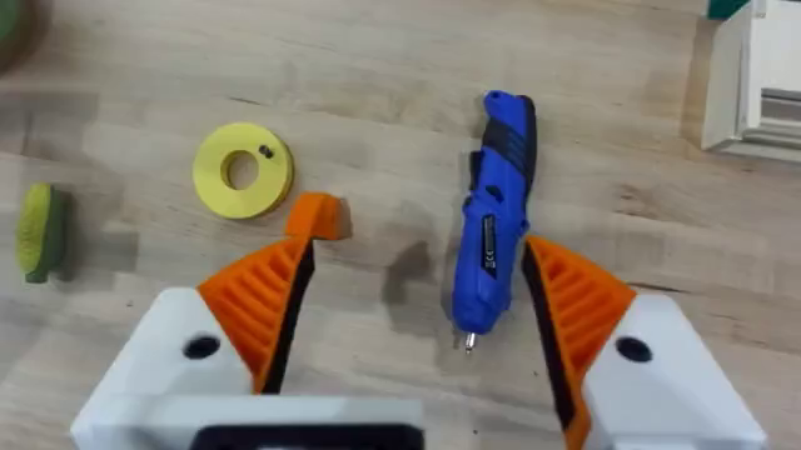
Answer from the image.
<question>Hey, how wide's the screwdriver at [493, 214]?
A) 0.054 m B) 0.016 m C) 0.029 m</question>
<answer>A) 0.054 m</answer>
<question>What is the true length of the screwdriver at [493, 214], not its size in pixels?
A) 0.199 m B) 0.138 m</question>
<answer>A) 0.199 m</answer>
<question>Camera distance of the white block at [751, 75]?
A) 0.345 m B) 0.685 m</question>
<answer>A) 0.345 m</answer>
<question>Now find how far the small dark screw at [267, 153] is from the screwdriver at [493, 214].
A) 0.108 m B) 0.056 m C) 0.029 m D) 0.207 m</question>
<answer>D) 0.207 m</answer>
